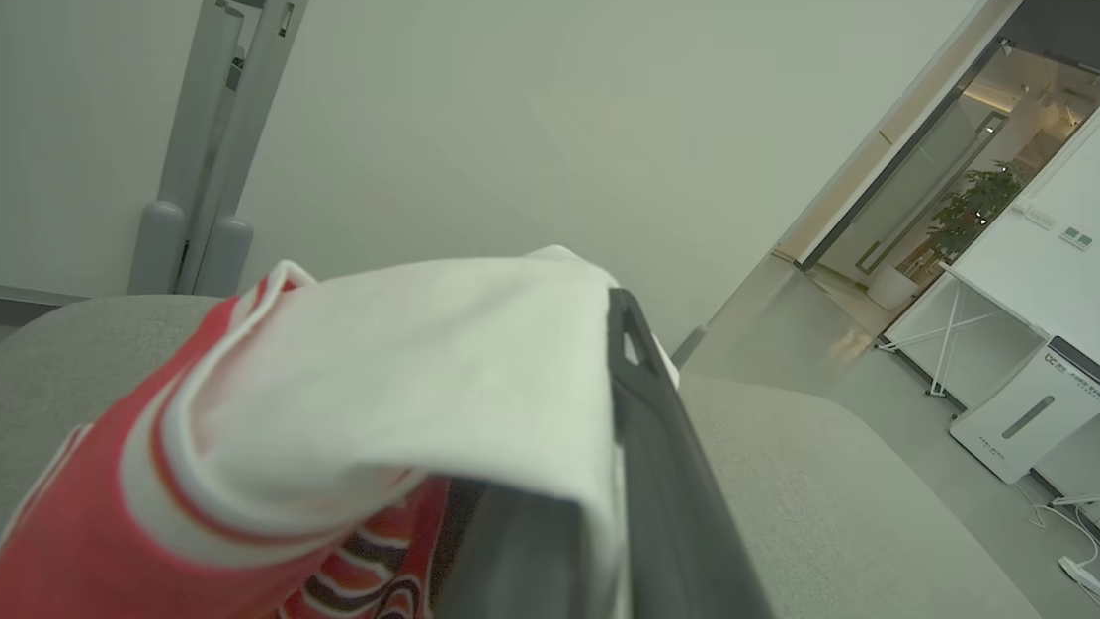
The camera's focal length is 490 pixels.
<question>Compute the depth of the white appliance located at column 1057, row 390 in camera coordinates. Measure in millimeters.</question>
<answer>2084</answer>
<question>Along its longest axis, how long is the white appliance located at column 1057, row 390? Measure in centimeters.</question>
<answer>64.6</answer>
